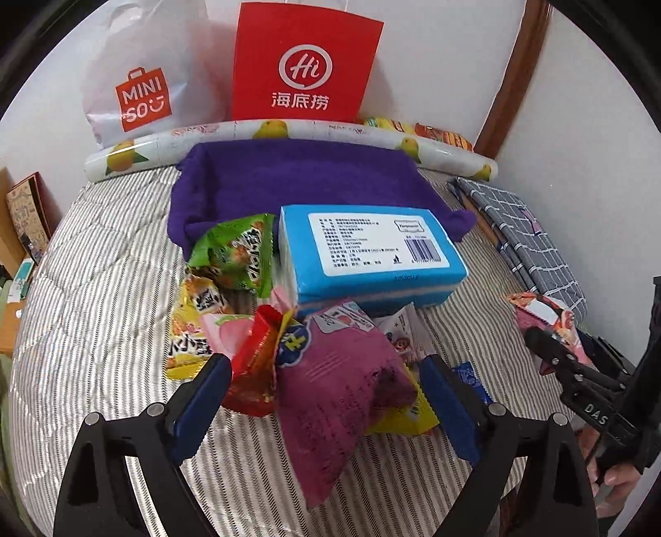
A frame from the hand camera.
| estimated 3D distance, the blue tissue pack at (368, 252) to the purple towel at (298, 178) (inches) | 8 |
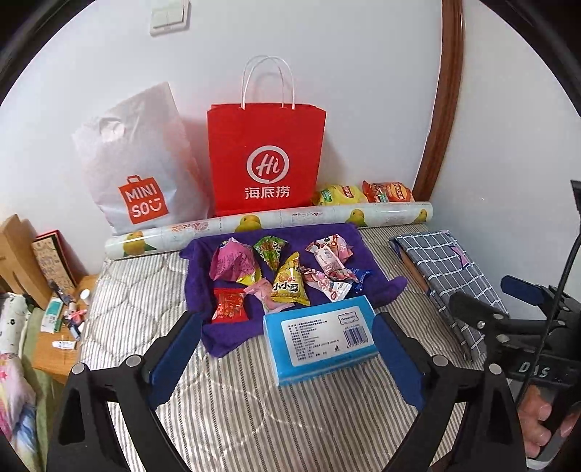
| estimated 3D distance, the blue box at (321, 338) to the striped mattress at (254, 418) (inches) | 6 |
